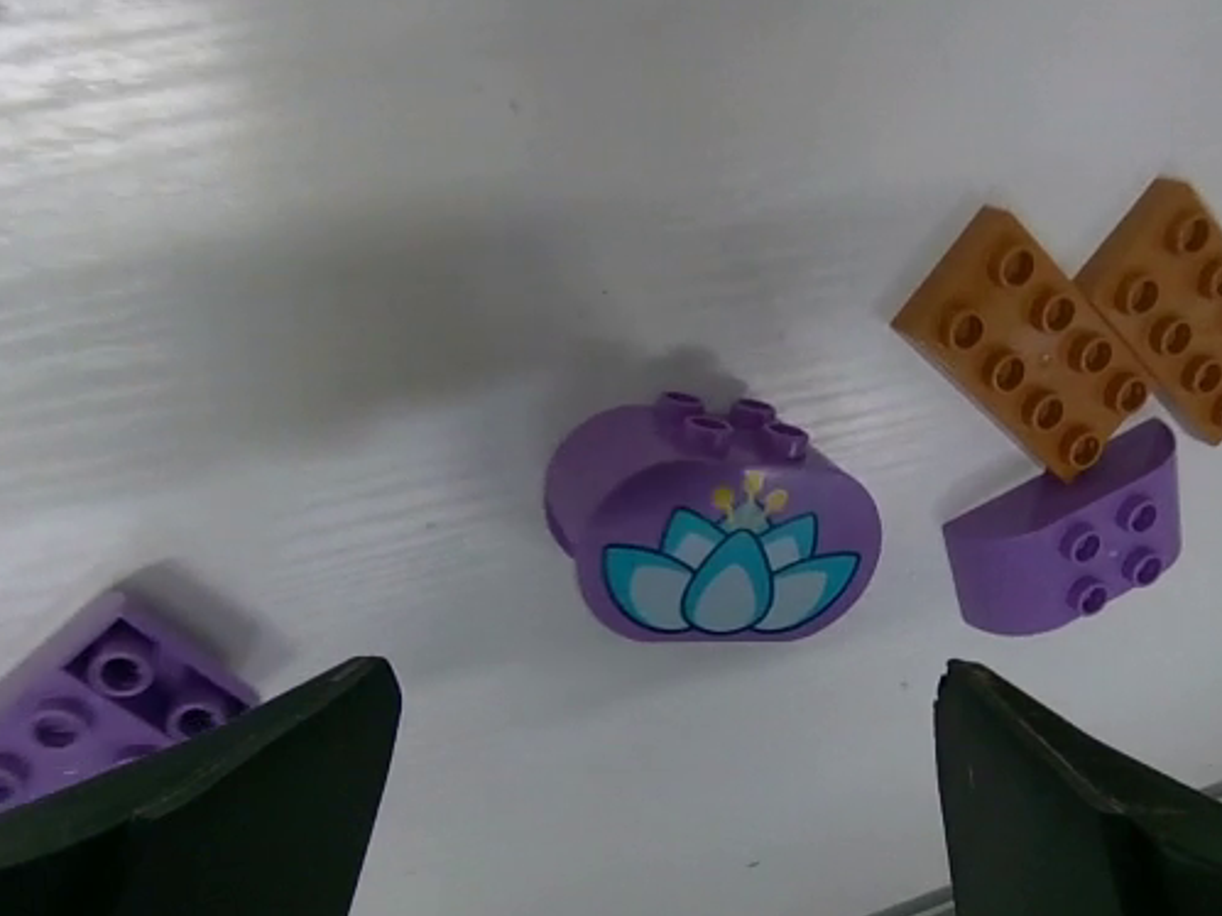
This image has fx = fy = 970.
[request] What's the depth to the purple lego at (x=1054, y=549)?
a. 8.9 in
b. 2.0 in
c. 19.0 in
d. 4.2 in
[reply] a.
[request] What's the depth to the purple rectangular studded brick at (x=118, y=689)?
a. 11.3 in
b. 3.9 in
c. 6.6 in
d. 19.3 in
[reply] c.
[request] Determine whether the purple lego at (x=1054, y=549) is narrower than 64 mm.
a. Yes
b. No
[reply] a.
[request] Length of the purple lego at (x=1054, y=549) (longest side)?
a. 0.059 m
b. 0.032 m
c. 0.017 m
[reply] a.
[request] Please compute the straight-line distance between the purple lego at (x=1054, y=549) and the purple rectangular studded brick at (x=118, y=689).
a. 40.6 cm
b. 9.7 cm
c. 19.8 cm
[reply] c.
